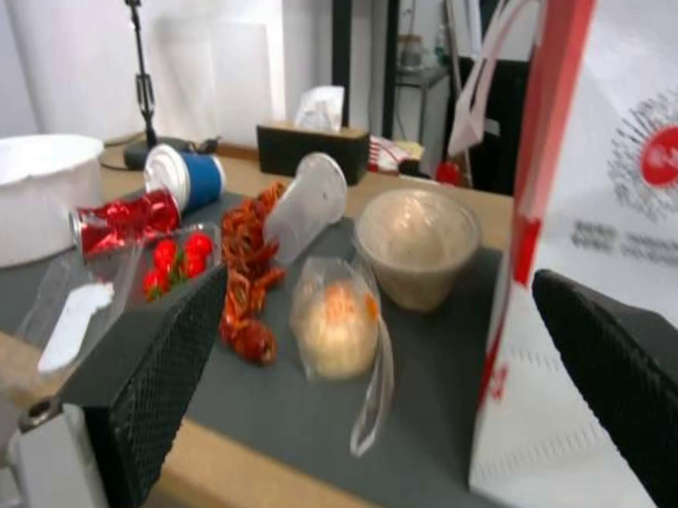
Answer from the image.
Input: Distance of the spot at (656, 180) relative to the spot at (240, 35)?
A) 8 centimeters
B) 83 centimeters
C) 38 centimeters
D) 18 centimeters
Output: B
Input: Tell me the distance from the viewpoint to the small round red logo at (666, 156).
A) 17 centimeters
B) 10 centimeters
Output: A
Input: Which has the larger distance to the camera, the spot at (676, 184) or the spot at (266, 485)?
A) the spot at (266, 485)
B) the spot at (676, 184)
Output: A
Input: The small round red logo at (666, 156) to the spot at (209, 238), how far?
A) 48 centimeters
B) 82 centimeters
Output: A
